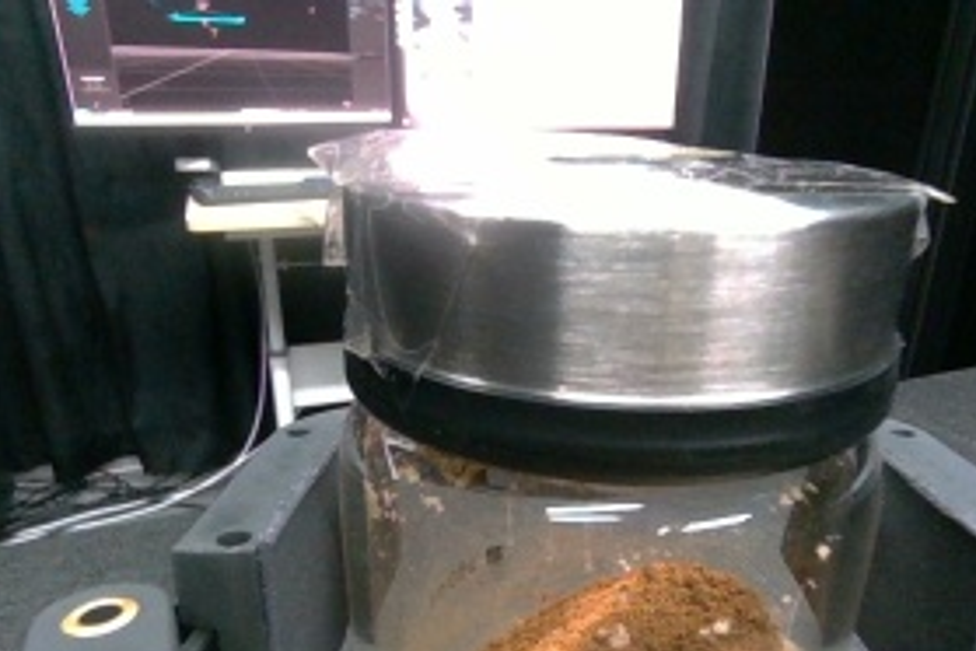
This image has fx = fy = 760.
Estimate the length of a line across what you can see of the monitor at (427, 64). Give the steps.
Physical span ≈ 139.0 cm
Edges: (64, 64), (676, 64)
Apparent span = 676 - 64 = 612 px
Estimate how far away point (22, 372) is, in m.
1.848
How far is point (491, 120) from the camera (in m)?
2.118
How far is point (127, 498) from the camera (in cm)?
184.4
